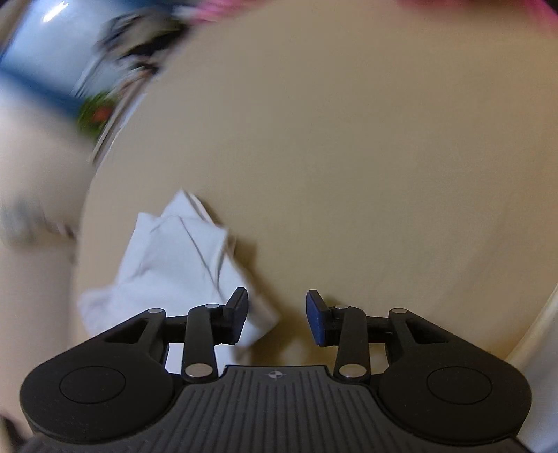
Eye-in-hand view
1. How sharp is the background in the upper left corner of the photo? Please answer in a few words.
Very blurred, out of focus
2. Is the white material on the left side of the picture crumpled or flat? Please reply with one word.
Crumpled
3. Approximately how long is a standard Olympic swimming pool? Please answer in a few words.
About 50 metres
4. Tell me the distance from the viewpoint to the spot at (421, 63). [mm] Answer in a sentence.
The z-distance from the camera to the spot at (421, 63) is 207 mm.
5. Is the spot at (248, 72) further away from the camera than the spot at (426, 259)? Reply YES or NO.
YES
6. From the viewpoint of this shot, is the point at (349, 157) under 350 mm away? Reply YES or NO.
YES
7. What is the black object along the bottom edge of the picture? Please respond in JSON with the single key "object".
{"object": "robot gripper"}
